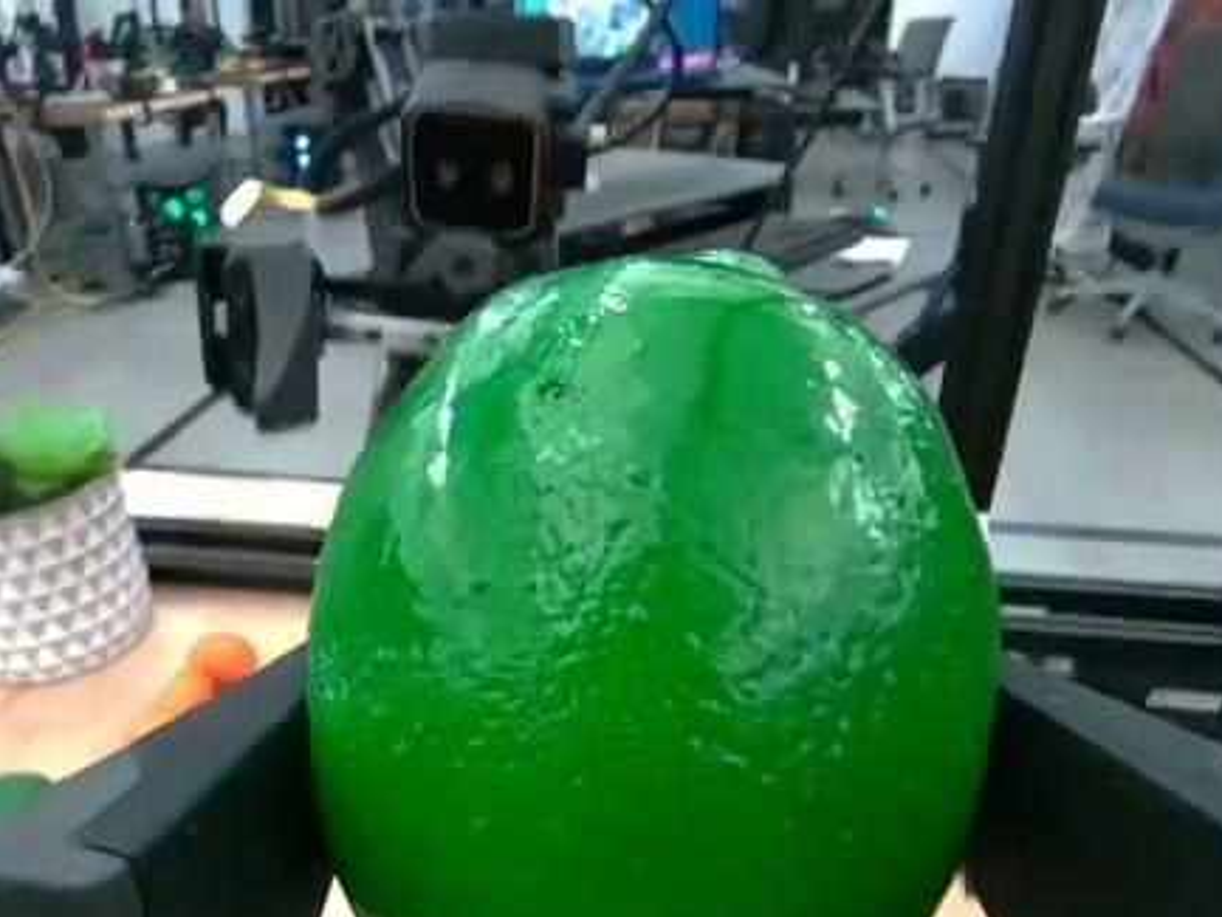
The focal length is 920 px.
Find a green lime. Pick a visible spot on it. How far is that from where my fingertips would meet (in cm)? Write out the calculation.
Where the fingertips would meet: pixel (627, 676), depth ≈ 11.0 cm
Green lime: pixel (658, 610), depth ≈ 6.8 cm
Ahead = object depth - fingertip depth = 6.8 - 11.0 = -4.2 cm
Right of the fingertips ≈ -0.1 cm
Down from the fingertips ≈ -1.2 cm
Straight-line distance = √(ahead² + right² + down²) = √((-4.2)² + (-0.1)² + (-1.2)²) = 4.4 cm
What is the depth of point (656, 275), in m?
0.080
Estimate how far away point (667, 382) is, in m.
0.072
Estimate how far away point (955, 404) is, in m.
0.556
